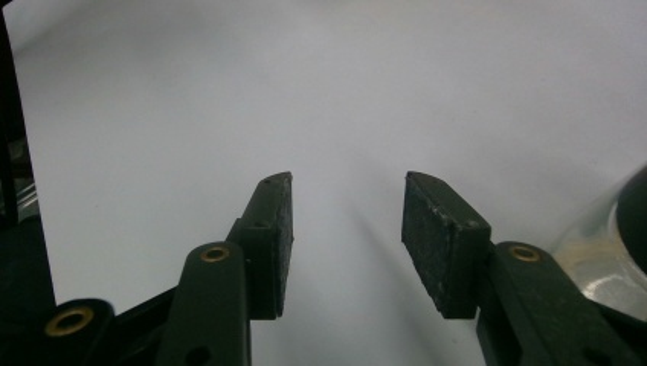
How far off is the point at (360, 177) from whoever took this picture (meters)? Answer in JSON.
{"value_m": 0.165}
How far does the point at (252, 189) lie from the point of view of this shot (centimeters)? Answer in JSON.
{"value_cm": 17.7}
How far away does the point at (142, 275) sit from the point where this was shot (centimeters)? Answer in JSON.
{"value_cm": 16.9}
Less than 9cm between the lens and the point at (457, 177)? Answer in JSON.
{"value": false}
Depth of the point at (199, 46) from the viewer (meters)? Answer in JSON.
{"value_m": 0.244}
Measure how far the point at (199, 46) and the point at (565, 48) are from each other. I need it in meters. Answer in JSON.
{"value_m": 0.231}
